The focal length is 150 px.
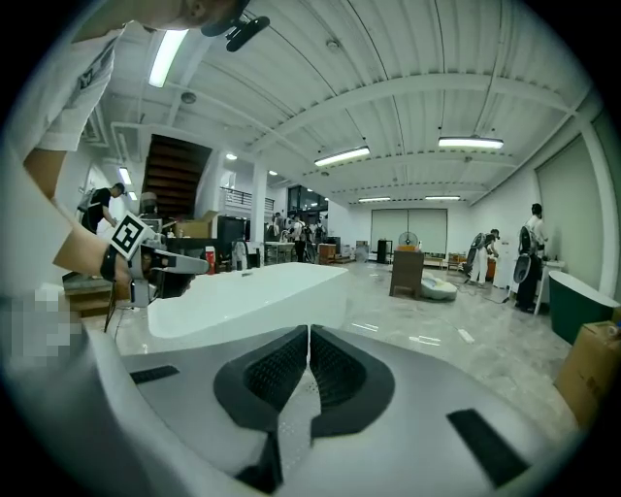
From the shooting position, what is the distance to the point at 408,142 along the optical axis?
7.170 feet

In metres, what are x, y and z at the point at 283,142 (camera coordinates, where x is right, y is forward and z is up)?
(-0.563, 2.576, 2.281)

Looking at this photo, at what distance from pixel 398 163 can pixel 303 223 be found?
2661 millimetres

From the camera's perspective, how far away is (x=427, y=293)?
6.385ft

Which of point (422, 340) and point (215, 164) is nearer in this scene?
point (422, 340)

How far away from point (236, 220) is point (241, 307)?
285.2cm

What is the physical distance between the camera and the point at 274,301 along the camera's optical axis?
60.6 cm

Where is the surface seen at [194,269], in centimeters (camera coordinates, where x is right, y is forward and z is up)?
(-23.1, 24.4, -3.3)

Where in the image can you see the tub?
(244, 292)

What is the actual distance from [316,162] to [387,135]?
1531mm

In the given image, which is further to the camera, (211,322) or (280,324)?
(280,324)

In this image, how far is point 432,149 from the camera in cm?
215.6

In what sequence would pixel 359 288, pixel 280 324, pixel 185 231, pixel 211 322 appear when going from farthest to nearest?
pixel 359 288 > pixel 185 231 > pixel 280 324 > pixel 211 322

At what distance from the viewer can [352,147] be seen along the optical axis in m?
2.663

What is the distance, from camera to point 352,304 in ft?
6.481

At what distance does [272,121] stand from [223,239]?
2375 mm

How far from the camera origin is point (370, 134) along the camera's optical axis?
86.76 inches

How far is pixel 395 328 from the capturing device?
4.241 ft
